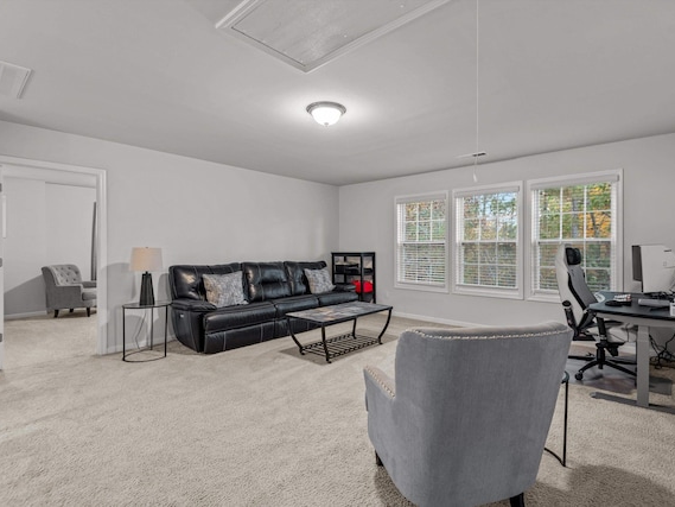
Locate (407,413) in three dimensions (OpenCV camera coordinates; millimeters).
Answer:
(282, 642, 1469)

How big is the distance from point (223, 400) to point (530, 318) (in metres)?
4.12

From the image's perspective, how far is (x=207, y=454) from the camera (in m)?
2.25

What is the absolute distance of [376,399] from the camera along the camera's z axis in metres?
1.77

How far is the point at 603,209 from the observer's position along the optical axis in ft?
14.6

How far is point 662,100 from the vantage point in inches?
121

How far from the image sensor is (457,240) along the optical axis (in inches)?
228

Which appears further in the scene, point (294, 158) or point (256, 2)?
point (294, 158)

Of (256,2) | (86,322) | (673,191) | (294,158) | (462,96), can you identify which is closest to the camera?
(256,2)

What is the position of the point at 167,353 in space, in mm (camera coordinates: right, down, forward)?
(-2005, 1181, 4437)

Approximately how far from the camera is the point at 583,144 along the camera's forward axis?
14.5 ft

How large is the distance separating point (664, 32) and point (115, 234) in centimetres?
530

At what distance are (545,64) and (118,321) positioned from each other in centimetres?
502

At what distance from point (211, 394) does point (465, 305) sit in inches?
157

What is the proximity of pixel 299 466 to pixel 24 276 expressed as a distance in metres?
7.26

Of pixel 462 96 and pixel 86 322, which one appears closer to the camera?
pixel 462 96

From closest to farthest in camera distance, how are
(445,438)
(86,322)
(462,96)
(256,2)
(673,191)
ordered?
(445,438)
(256,2)
(462,96)
(673,191)
(86,322)

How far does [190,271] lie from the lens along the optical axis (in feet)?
16.5

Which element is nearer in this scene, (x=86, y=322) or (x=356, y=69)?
(x=356, y=69)

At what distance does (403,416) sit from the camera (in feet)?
4.91

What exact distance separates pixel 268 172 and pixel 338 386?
4.08 metres

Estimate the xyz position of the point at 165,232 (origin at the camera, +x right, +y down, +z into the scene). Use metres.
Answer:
(-2.29, -0.29, 5.00)

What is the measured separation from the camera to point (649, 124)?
3.67 m
